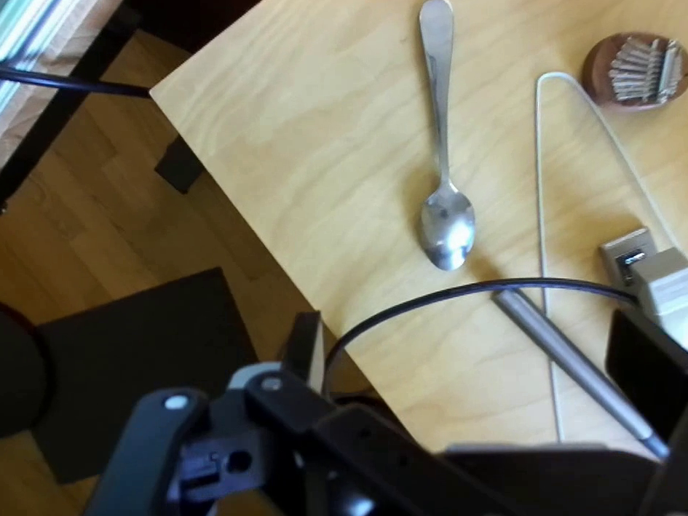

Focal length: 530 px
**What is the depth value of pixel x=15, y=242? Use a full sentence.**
Pixel x=15, y=242 sits 1.263 meters from the camera.

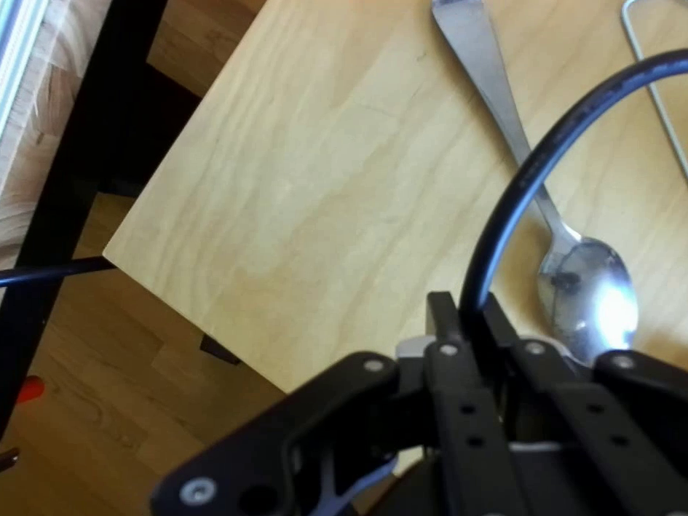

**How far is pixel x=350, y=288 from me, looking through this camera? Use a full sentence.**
In camera coordinates, pixel x=350, y=288 has a depth of 0.264 meters.

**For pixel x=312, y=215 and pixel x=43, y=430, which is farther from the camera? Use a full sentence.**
Ranking pixel x=312, y=215 and pixel x=43, y=430 by depth, the farther comes out as pixel x=43, y=430.

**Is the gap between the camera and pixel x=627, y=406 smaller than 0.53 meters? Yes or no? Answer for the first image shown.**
yes

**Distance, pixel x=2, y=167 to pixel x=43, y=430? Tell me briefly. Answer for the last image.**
Straight-line distance, pixel x=2, y=167 to pixel x=43, y=430: 1.056 meters.

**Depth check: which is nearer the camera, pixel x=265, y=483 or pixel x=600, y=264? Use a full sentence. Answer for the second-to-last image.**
When pixel x=265, y=483 and pixel x=600, y=264 are compared by distance to the camera, the closer is pixel x=265, y=483.

